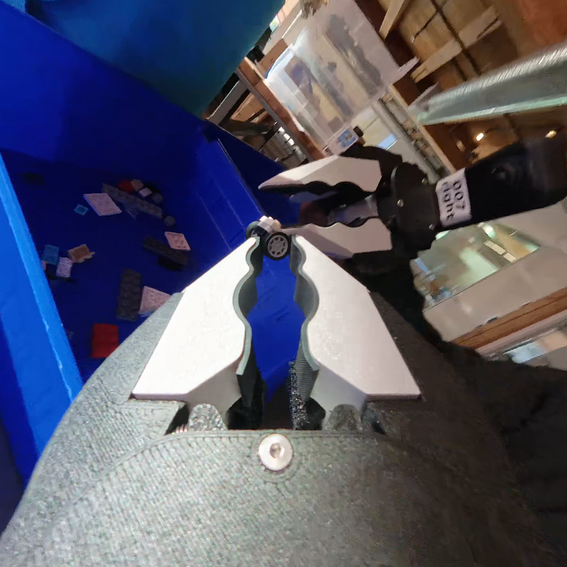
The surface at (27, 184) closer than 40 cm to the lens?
Yes.
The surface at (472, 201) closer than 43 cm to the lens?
Yes.
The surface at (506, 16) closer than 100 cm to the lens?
No.
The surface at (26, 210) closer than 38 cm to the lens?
Yes.
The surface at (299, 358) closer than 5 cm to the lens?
No.
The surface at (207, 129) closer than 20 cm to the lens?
No.
